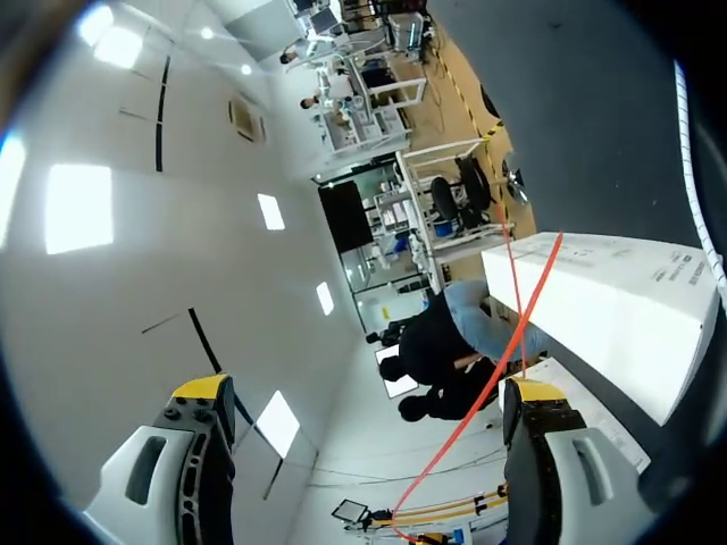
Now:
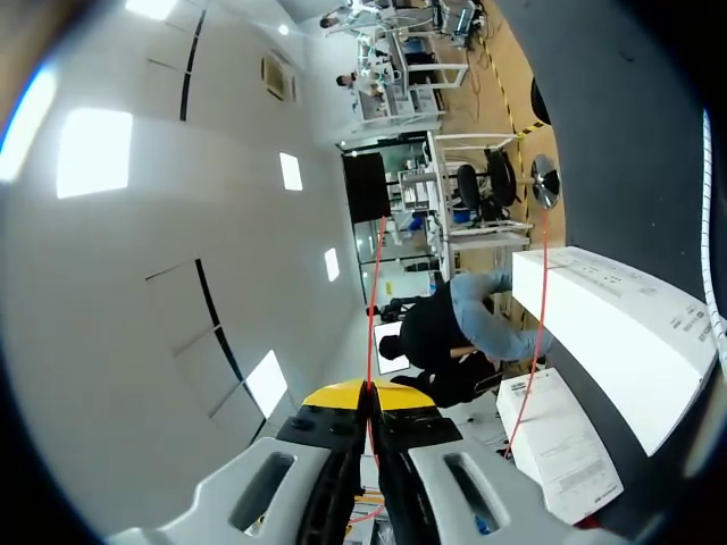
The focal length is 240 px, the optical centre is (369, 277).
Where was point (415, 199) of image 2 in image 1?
[394, 220]
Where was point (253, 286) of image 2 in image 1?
[250, 330]
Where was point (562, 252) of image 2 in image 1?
[531, 240]
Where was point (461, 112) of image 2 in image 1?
[427, 127]
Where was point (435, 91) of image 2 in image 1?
[399, 110]
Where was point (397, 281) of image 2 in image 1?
[391, 304]
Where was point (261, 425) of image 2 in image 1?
[279, 465]
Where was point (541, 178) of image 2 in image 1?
[513, 176]
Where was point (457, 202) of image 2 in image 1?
[436, 216]
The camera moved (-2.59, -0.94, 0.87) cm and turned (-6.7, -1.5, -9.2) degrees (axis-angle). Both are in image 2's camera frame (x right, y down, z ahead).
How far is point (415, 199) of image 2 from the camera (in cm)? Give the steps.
Match in image 1: (394, 220)
Lens distortion: small
Without the rotation = (394, 220) rotated by (6.7, 1.5, 9.2) degrees = (413, 195)
Shift in y = 195 - 199 = -4 px, too small to triangulate
Depth by eye: about 190.5 cm
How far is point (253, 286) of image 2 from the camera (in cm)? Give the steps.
Match in image 1: (250, 330)
Lens distortion: too large to triangulate
Depth by eye: about 236.9 cm
